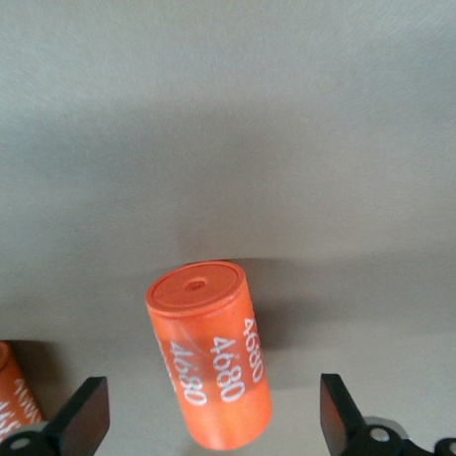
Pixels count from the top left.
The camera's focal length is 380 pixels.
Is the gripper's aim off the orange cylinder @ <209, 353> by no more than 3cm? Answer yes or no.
Yes.

